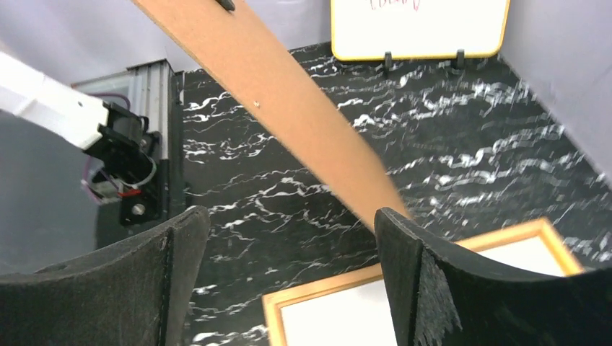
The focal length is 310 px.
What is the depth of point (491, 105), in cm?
61.1
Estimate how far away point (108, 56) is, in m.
0.71
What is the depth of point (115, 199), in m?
0.56
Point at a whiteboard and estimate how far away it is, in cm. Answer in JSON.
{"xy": [419, 29], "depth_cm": 64.1}
